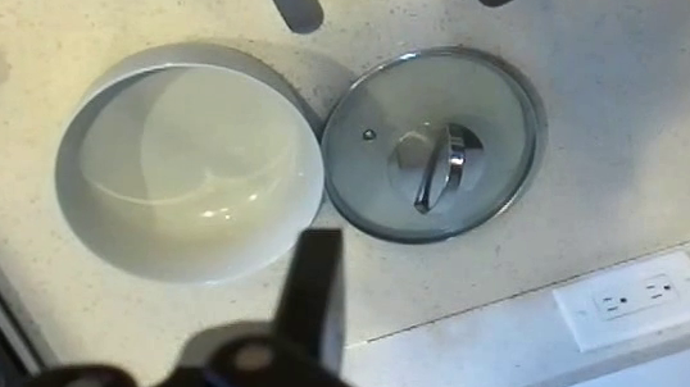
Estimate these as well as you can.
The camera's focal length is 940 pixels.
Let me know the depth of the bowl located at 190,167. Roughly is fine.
Close to 67 cm.

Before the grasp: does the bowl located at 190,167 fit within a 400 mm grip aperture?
yes

